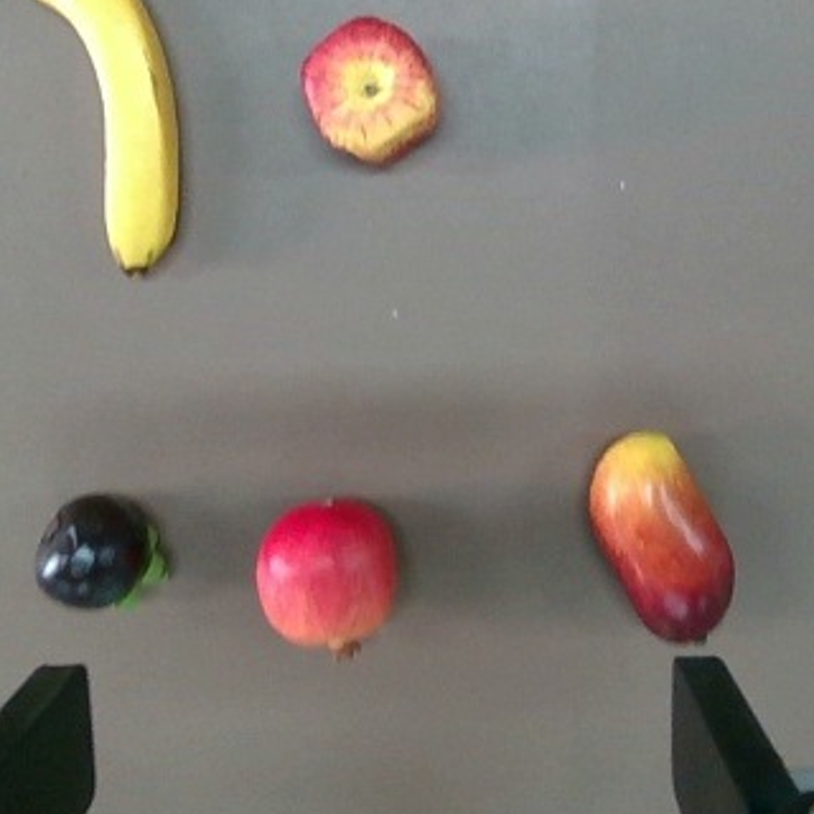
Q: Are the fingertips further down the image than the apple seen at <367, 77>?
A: Yes.
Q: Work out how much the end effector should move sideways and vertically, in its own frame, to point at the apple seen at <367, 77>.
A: It's 3.1 cm left and 14.9 cm up in the gripper's frame.
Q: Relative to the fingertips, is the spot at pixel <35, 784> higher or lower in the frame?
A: In the frame, the spot at pixel <35, 784> appears lower than the fingertips.
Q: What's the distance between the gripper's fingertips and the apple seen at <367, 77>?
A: Around 37.0 cm, I'd say.
